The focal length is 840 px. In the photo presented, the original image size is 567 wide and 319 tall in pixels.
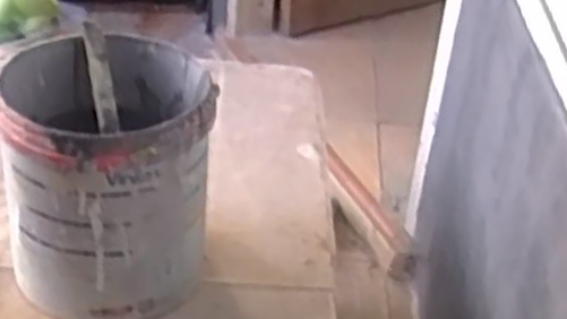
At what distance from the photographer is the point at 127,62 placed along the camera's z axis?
2.608ft

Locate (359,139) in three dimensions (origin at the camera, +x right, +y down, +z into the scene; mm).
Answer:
(165, -43, 1840)

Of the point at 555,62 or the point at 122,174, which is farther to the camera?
the point at 555,62

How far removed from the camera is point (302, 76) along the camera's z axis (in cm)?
118.2

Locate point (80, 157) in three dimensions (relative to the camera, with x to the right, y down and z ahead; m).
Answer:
(-0.149, -0.001, 0.627)

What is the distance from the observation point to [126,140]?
0.64m

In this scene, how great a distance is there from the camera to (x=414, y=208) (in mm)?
1429

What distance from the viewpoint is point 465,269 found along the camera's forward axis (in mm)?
1078

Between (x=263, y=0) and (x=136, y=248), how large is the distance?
1493 millimetres

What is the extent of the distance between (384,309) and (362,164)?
43.5 centimetres

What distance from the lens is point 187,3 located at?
2.45 metres

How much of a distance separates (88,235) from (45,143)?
0.09m

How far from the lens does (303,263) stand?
32.82 inches

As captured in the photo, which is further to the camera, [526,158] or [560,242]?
[526,158]

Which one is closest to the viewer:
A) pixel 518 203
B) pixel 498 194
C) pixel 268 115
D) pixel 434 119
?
pixel 518 203

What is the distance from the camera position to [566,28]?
77.9 cm

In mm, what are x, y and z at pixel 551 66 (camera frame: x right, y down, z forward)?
(252, -88, 790)

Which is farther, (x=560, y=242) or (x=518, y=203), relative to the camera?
(x=518, y=203)

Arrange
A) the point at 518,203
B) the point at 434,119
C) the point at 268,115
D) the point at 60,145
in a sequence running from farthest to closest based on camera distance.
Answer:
the point at 434,119, the point at 268,115, the point at 518,203, the point at 60,145

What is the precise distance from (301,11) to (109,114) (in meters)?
1.47

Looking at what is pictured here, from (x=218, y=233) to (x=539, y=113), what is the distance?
1.113 ft

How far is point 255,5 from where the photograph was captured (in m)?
2.12

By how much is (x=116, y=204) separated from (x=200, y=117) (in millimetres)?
96
